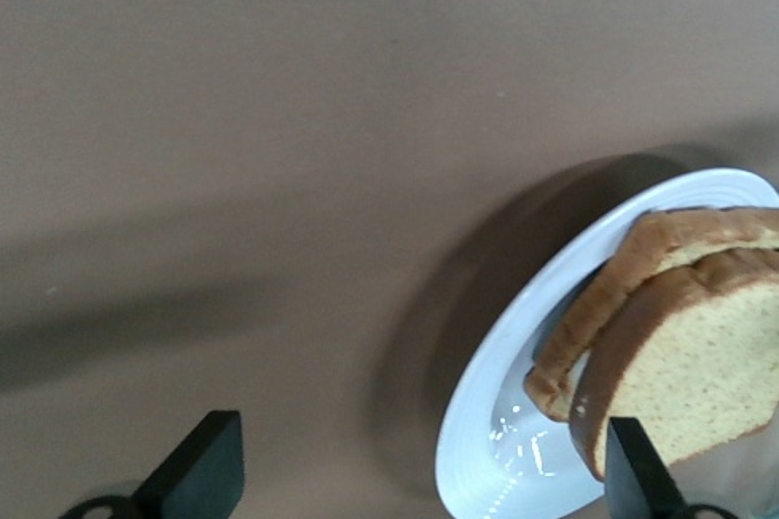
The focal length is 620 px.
Along the gripper's pointing direction, the plate at 510,472 lies ahead of the fingertips by 14.0 centimetres.
The lateral and vertical move bringing the gripper in line with the plate at 510,472 is 3.4 centimetres right and 7.9 centimetres down.
